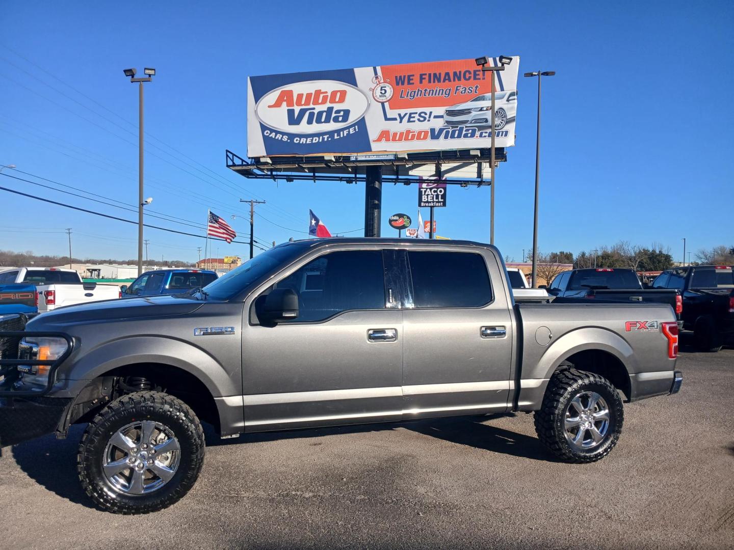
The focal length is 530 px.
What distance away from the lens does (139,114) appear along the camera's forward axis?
21516 millimetres

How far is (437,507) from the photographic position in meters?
3.88

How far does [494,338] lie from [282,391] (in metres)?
1.85

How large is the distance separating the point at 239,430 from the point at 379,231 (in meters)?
20.2

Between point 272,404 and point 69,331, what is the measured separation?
1.53 metres

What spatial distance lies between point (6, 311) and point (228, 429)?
12.3ft

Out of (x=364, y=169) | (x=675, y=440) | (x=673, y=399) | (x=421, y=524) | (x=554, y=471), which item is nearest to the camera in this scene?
(x=421, y=524)

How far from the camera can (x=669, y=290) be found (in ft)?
29.2

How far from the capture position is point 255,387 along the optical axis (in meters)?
4.02

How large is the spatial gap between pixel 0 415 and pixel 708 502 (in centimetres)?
513

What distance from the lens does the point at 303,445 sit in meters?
5.20

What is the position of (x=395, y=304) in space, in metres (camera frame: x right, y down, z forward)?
(0.24, 0.25, 4.47)

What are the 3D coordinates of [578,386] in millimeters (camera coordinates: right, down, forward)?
(1884, 991, 4750)

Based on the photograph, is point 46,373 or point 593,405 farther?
point 593,405

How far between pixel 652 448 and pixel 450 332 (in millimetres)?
2536

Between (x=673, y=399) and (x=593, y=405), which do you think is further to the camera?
(x=673, y=399)

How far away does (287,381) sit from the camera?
407cm

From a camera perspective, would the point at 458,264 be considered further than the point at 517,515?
Yes

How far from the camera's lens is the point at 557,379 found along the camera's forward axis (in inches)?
191

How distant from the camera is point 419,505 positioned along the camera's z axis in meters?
3.90

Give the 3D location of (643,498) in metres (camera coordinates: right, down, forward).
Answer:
(2.12, 1.72, 4.09)

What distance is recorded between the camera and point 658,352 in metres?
5.06

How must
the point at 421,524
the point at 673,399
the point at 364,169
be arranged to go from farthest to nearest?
the point at 364,169 → the point at 673,399 → the point at 421,524
